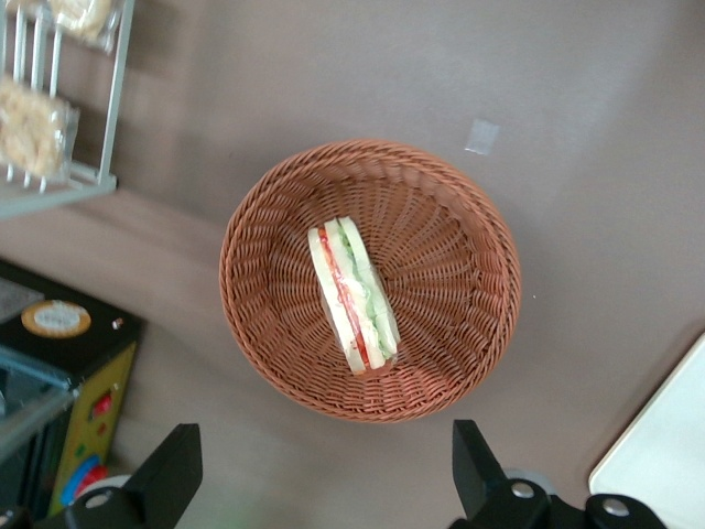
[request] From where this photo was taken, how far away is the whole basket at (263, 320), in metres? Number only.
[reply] 0.469
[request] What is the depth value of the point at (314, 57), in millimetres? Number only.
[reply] 408
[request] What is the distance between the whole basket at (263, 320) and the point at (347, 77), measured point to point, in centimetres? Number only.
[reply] 26.4
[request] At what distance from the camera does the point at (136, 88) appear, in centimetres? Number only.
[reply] 43.5
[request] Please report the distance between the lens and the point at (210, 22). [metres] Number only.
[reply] 0.408
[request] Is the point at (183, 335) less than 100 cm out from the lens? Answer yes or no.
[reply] yes
